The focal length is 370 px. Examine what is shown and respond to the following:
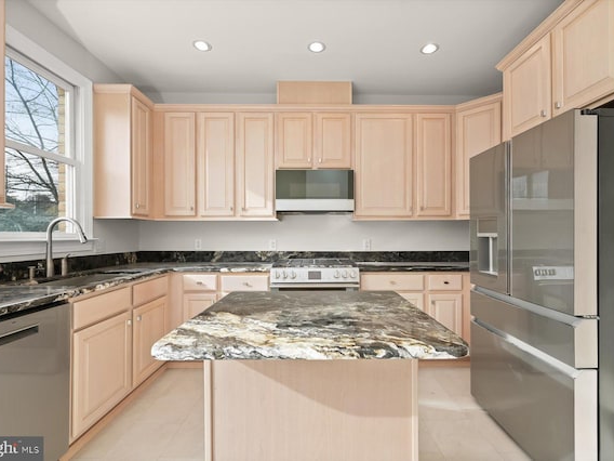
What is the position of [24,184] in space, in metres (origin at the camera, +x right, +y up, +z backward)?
(-1.91, 0.31, -2.51)

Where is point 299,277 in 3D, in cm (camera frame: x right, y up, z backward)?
(-6, -42, -324)

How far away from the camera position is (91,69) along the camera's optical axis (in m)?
3.14

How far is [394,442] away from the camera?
1302 millimetres

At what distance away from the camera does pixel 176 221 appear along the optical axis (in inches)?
156

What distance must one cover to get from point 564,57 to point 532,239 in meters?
1.07

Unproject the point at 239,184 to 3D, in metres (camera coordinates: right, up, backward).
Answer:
(-0.66, 0.45, -3.60)

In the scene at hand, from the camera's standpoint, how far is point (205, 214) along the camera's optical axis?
3.63 meters

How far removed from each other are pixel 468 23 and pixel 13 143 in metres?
3.18

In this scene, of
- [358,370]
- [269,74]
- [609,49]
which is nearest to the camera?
[358,370]

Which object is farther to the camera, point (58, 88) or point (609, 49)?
point (58, 88)

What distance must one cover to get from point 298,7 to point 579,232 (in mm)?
2116

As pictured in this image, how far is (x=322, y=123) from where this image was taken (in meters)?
3.58

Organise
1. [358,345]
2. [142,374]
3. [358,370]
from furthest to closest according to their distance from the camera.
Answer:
1. [142,374]
2. [358,370]
3. [358,345]

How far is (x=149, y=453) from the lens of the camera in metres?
2.05

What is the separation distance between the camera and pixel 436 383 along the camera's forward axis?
9.73 feet

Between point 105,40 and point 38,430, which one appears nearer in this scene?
point 38,430

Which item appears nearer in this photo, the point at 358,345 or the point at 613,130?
the point at 358,345

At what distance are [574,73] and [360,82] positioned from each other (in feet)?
6.57

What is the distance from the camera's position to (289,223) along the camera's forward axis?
3958 mm

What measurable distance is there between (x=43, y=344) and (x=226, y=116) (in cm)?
252

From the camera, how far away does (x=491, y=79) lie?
3.52 meters

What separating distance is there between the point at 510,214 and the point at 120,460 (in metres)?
2.55
